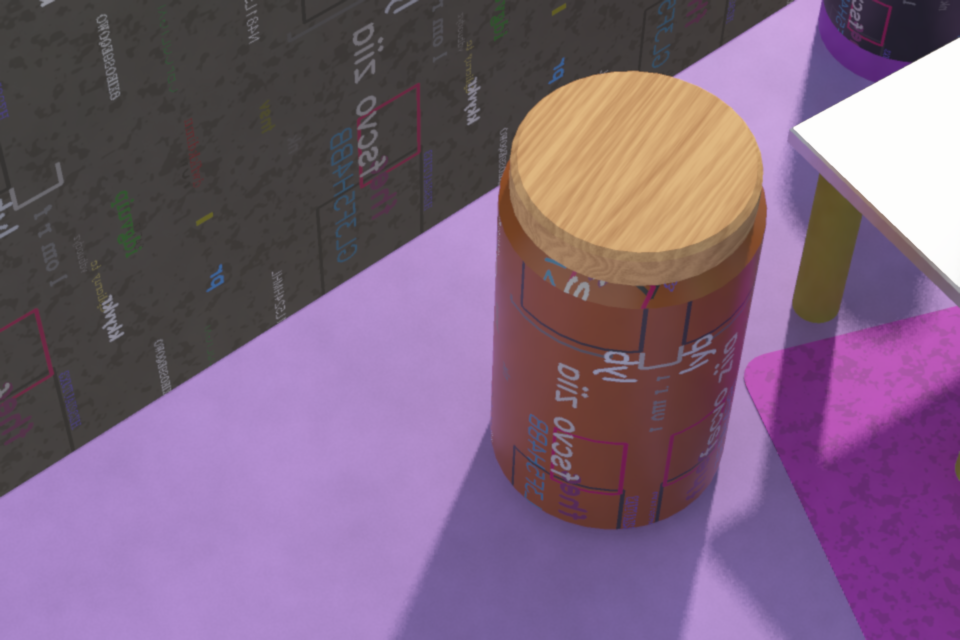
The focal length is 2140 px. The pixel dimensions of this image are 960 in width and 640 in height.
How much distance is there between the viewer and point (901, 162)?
707mm

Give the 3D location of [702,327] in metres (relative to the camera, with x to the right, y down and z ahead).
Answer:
(0.067, 0.002, 0.648)

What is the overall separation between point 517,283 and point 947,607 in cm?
19.3

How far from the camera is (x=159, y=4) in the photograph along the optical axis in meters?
0.93

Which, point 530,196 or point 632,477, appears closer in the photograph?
point 530,196

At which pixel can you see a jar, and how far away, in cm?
[622, 296], 63.1 cm

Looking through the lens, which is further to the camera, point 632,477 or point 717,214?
point 632,477

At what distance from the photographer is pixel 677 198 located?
0.63 metres

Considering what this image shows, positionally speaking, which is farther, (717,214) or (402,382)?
(402,382)

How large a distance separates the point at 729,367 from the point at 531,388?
0.209 feet

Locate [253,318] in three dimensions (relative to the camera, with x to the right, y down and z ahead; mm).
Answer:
(-120, -1, 1137)

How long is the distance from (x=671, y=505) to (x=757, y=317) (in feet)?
0.33

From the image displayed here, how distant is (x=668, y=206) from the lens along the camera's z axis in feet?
2.06

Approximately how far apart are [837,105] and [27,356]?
1.518ft

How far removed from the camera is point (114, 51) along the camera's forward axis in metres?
0.93

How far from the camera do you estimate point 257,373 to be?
775 mm

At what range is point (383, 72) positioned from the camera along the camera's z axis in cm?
107.1

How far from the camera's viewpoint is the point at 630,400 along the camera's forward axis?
669mm
